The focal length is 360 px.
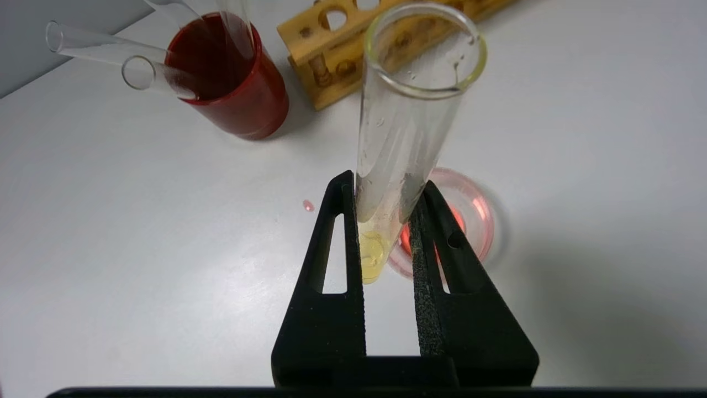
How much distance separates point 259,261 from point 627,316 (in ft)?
1.00

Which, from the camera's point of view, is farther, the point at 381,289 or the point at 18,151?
the point at 18,151

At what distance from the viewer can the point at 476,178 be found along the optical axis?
0.32 meters

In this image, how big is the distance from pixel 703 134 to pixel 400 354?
1.015 feet

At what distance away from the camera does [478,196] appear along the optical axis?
0.31m

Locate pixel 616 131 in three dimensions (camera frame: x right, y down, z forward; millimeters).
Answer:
(230, -56, 304)

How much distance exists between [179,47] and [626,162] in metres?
0.38

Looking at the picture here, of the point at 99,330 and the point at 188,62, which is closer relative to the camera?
the point at 188,62

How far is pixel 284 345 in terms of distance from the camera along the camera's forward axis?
7.3 centimetres

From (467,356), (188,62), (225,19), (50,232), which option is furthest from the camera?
(50,232)

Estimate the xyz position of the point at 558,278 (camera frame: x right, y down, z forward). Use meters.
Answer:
(0.168, 0.066, 0.285)

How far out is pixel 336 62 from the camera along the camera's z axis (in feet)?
1.14

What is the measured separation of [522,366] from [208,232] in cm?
32.5

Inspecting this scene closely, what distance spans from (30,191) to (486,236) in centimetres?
47.7

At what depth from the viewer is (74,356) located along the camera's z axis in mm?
338

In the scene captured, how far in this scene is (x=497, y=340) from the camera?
0.07m

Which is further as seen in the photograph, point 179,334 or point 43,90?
point 43,90

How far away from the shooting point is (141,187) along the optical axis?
367 mm

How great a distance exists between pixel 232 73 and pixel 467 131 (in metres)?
0.21

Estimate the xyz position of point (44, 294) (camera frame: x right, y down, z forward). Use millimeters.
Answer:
(-309, 100, 357)

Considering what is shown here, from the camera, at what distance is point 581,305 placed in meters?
0.28

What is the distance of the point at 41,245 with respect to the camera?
14.59 inches

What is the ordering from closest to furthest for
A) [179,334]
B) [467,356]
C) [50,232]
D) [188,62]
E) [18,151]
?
[467,356] → [188,62] → [179,334] → [50,232] → [18,151]
